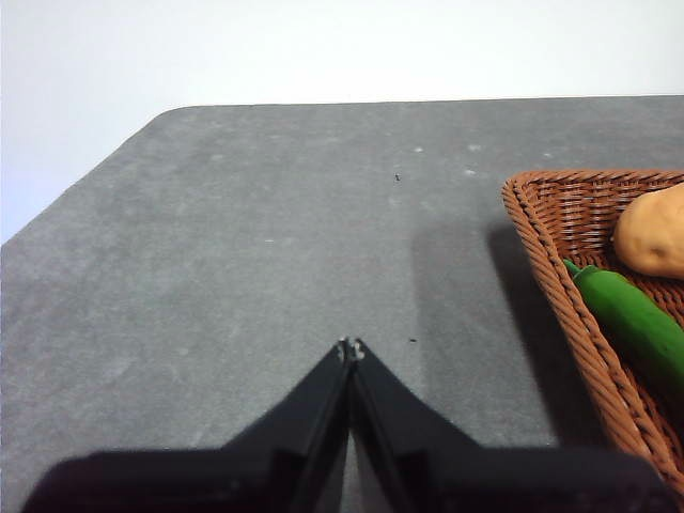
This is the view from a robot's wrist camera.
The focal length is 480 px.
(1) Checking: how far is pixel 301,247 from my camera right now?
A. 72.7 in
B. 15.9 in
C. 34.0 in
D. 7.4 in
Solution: B
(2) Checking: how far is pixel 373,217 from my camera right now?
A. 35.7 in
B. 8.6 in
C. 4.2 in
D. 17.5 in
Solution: D
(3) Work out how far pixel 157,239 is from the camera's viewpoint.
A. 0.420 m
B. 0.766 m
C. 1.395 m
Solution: A
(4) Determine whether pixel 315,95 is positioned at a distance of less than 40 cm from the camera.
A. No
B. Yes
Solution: A
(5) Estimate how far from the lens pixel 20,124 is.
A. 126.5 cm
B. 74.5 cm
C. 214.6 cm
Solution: B
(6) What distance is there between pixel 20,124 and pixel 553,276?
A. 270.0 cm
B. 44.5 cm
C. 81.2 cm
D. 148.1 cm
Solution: C
